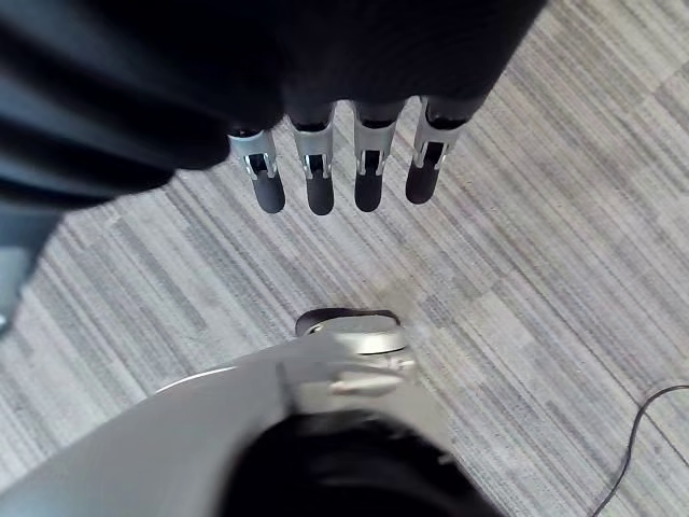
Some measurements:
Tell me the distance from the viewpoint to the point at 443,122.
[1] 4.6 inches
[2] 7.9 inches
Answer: [1] 4.6 inches
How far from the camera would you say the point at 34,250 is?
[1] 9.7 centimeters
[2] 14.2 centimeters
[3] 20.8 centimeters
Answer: [2] 14.2 centimeters
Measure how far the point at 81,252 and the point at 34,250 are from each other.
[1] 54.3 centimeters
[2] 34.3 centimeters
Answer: [1] 54.3 centimeters
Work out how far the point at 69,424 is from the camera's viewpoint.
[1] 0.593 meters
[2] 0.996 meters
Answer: [1] 0.593 meters
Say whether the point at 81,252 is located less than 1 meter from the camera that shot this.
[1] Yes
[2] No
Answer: [1] Yes
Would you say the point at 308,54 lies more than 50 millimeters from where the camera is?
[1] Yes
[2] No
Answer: [1] Yes
